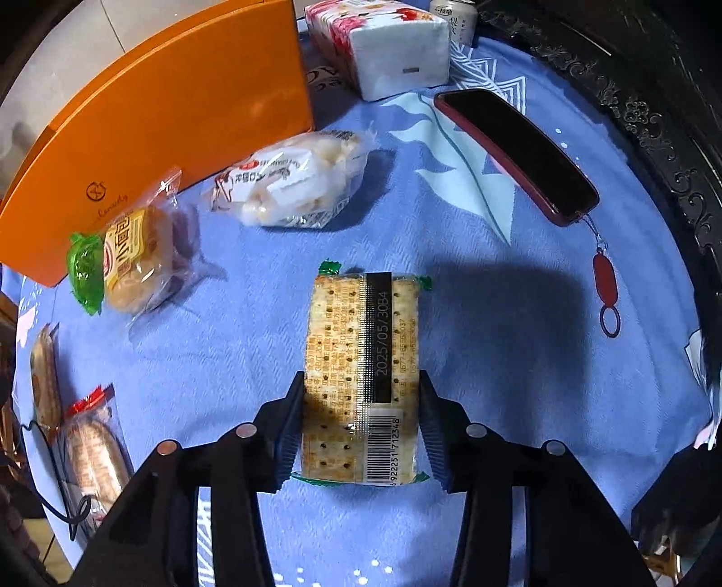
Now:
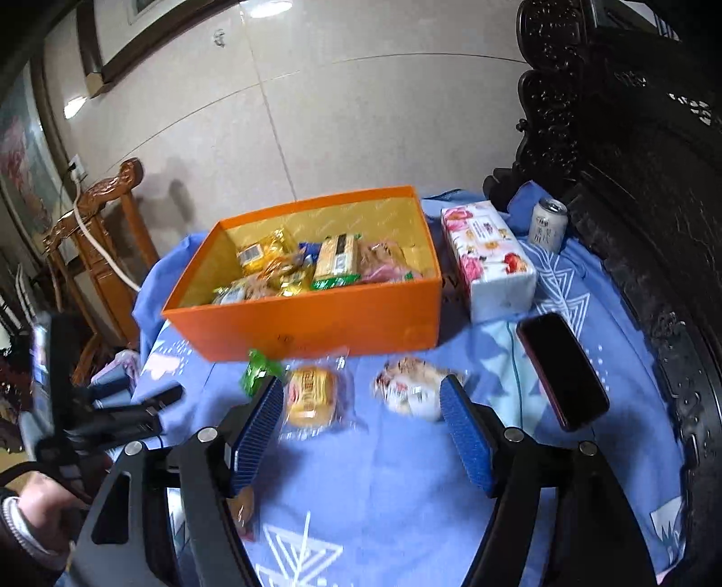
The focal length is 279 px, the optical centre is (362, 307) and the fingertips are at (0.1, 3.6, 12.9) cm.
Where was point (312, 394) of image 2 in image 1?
[127, 247]
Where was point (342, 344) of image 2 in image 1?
[171, 166]
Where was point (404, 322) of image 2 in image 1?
[249, 91]
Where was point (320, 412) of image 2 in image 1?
[142, 271]
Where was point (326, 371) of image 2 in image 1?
[146, 208]
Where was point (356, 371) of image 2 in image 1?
[199, 200]
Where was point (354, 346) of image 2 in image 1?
[188, 162]
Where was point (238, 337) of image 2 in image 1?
[51, 224]
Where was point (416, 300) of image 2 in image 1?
[254, 40]
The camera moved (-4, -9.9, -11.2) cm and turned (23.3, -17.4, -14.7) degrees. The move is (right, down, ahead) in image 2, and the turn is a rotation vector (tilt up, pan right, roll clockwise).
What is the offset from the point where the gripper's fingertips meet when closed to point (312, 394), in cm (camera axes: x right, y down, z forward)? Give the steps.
In image 1: (127, 247)
Lens distortion: too large to triangulate
Depth by eye ≈ 28.0 cm
Right of the camera ≈ -5.2 cm
Down from the camera ≈ 9.2 cm
From the fingertips = (right, down, depth) − fingertips = (-5.2, 9.2, 28.0) − (0.1, 3.6, 12.9) = (-5.3, 5.6, 15.1) cm
Is that point where the fingertips would close? no
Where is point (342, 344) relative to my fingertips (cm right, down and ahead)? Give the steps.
In image 1: (171, 166)
Lens distortion: too large to triangulate
Depth by eye ≈ 32.1 cm
Right of the camera = (x − centre x) × depth ÷ focal length = (342 − 362) × 32.1 ÷ 279 = -2.3 cm
Down from the camera = (y − centre y) × depth ÷ focal length = (344 − 307) × 32.1 ÷ 279 = 4.3 cm
From the fingertips = (right, down, depth) − fingertips = (-2.3, 4.3, 32.1) − (0.1, 3.6, 12.9) = (-2.4, 0.7, 19.2) cm
Is that point where the fingertips would close? no
